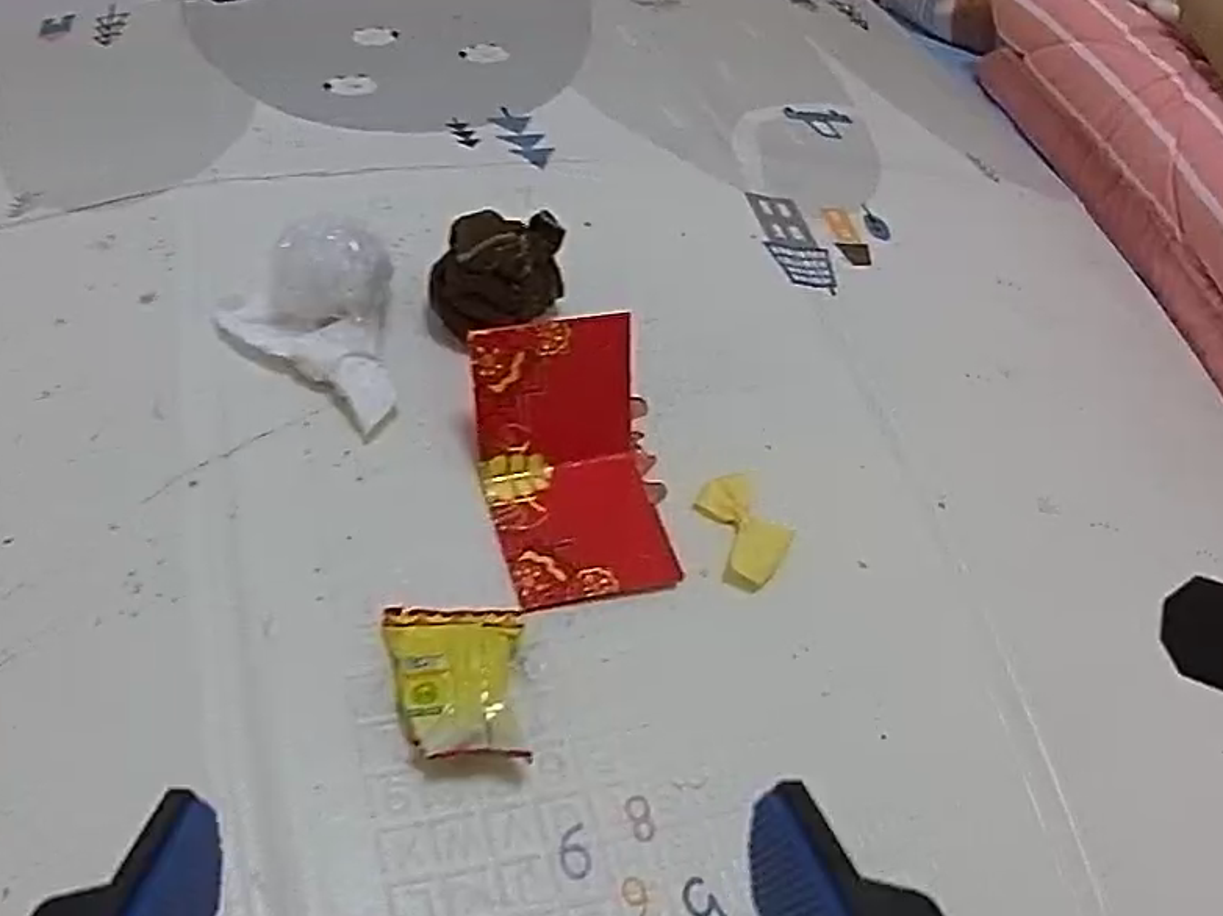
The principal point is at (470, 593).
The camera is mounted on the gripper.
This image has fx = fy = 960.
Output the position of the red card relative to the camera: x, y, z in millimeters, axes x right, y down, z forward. (49, -19, 501)
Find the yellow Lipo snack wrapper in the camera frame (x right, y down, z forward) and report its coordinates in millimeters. (-16, 43, 432)
